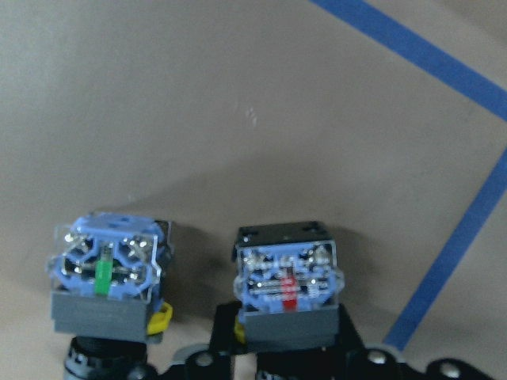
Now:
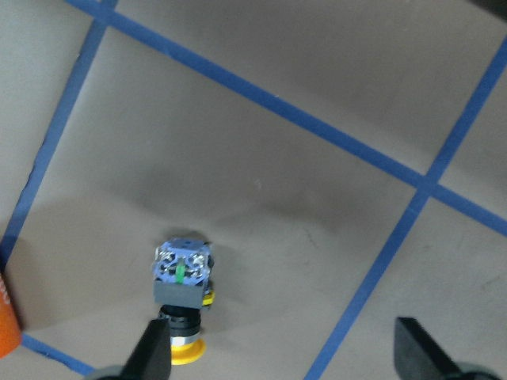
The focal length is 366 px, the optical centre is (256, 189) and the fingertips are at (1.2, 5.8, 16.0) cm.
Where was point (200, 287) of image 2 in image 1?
[143, 302]
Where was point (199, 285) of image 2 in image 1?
[140, 298]
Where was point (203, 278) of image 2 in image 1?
[148, 284]
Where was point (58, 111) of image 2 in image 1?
out of view
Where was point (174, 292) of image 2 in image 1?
[93, 312]
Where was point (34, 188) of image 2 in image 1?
out of view
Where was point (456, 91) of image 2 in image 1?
out of view
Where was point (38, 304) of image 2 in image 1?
out of view
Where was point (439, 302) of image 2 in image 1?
out of view
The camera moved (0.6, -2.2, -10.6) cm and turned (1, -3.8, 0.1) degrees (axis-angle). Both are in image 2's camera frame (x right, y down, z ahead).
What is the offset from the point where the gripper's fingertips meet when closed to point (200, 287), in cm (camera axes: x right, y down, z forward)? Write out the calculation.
Same point in image 1: (143, 302)
Lens distortion: small
Without the rotation = (143, 302) rotated by (-1, 3.8, -0.1) degrees = (169, 307)
Disparity in x = 169 - 200 = -31 px
Pixels from centre = 169 - 256 = -87 px
Depth = (focal length × move right - pixels from centre × move ahead) / disparity = (366 × 0.6 - (-87) × (-10.6)) / (-31) = (219.6 - 922.2) / (-31) = -702.6 / (-31) = 22.7 cm
Right of the camera = (x - centre x) × depth / focal length = (200 - 256) × 22.7 / 366 = -3.5 cm
Down from the camera = (y - centre y) × depth / focal length = (287 - 189) × 22.7 / 366 = 6.1 cm
From the fingertips = (right, down, depth) - fingertips = (-3.5, 6.1, 22.7) - (1.2, 5.8, 16.0) = (-4.7, 0.3, 6.7) cm
If I closed now, would that point be between the fingertips? no
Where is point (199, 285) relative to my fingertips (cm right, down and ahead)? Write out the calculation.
Same point in image 1: (140, 298)
Lens distortion: small
Without the rotation = (140, 298) rotated by (-1, 3.8, -0.1) degrees = (166, 303)
Disparity in x = 166 - 199 = -33 px
Pixels from centre = 166 - 256 = -90 px
Depth = (focal length × move right - pixels from centre × move ahead) / disparity = (366 × 0.6 - (-90) × (-10.6)) / (-33) = (219.6 - 954) / (-33) = -734.4 / (-33) = 22.3 cm
Right of the camera = (x - centre x) × depth / focal length = (199 - 256) × 22.3 / 366 = -3.5 cm
Down from the camera = (y - centre y) × depth / focal length = (285 - 189) × 22.3 / 366 = 5.8 cm
From the fingertips = (right, down, depth) - fingertips = (-3.5, 5.8, 22.3) - (1.2, 5.8, 16.0) = (-4.7, 0.0, 6.3) cm
If I closed now, would that point be between the fingertips? no
